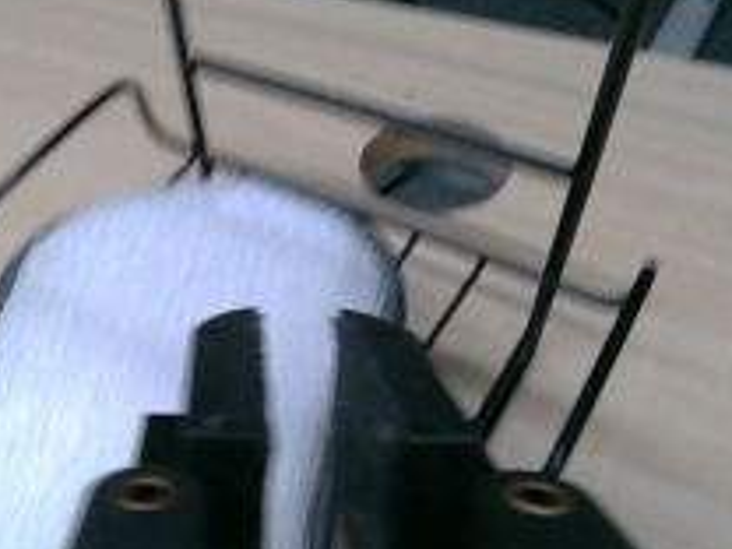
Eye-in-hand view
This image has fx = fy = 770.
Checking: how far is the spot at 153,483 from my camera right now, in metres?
approx. 0.067 metres
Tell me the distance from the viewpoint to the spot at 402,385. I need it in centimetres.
approx. 8.5 centimetres
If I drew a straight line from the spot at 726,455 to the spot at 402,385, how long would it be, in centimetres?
approx. 14.0 centimetres
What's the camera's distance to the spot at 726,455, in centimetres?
approx. 19.6 centimetres
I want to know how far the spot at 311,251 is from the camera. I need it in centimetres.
approx. 17.0 centimetres
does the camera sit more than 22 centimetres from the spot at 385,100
yes
